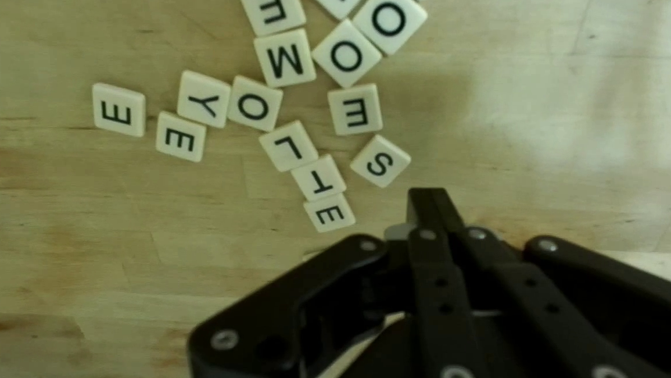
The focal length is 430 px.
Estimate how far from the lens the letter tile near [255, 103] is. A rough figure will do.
16 cm, roughly.
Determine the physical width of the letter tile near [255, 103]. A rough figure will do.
I'd say 2 cm.
